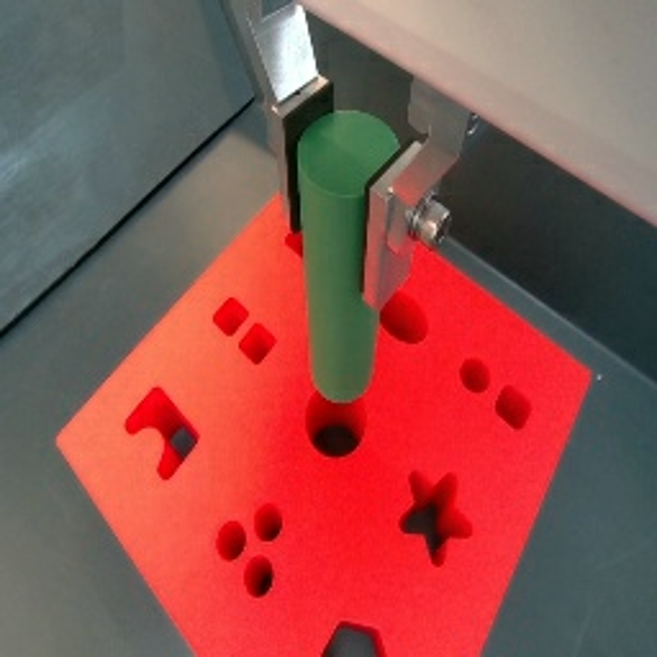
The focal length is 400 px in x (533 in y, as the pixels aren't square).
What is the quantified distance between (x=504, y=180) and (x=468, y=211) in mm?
35

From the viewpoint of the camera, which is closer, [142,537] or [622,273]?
[142,537]

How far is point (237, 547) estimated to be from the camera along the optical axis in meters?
0.23

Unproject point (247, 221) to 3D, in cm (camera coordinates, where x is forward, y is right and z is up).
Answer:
(36.0, -6.6, 7.2)

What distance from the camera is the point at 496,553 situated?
202 mm

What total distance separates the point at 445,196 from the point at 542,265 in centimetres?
8.7

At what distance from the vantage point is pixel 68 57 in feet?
1.11

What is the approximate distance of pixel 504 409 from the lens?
25.1cm

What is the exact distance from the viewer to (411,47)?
0.08 meters

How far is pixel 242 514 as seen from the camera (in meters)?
0.21

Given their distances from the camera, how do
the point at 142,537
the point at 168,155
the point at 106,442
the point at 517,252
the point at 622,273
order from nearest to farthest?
the point at 142,537
the point at 106,442
the point at 622,273
the point at 517,252
the point at 168,155

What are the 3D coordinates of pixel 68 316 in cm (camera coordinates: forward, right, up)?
(32.4, -20.6, 0.7)

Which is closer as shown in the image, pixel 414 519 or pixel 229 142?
pixel 414 519

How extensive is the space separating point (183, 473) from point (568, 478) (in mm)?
246

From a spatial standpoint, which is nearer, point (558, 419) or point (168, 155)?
point (558, 419)

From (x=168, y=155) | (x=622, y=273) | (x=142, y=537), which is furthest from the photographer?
(x=168, y=155)

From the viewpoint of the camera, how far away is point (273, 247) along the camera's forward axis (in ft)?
0.94

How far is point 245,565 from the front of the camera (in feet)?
0.66

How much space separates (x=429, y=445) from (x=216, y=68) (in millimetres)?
349

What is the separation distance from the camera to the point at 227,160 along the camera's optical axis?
1.287ft

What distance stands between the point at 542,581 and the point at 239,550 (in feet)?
0.60

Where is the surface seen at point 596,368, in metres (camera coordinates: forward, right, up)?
(0.297, 0.206, -0.022)

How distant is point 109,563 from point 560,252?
13.83 inches
